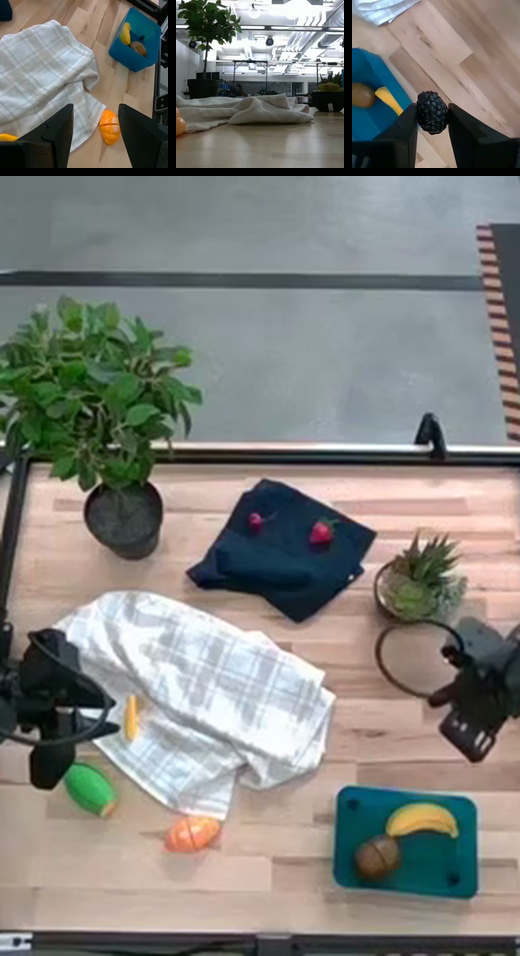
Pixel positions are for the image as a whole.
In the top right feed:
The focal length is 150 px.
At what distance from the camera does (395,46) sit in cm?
29.7

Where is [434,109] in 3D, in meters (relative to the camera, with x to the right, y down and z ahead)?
(-0.001, 0.016, 0.096)

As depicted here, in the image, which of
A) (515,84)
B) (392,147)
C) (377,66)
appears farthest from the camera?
(515,84)

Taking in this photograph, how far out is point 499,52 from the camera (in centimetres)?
27.5

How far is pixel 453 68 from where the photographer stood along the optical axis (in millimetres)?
290

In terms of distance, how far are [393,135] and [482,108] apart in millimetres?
259

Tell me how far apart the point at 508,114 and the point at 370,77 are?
282 mm

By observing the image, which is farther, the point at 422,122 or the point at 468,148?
the point at 422,122

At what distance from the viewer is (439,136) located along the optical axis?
32.0 cm

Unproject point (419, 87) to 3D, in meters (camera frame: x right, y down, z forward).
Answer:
(-0.034, 0.008, 0.306)

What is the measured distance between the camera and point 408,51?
0.295 m

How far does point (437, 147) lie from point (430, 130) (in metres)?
0.250

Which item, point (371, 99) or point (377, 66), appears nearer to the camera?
point (377, 66)

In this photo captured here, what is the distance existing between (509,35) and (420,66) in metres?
0.163

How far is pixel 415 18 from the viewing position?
0.282m

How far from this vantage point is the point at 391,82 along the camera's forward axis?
0.276 metres

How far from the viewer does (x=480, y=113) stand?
0.983 ft
